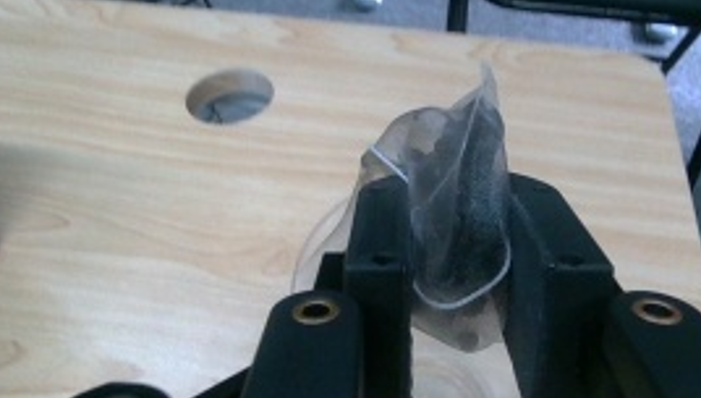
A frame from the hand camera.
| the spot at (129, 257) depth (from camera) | 26cm |
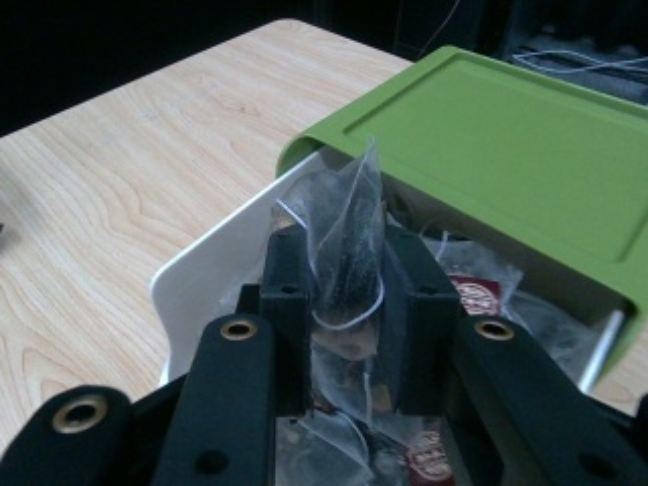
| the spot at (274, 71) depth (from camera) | 50cm |
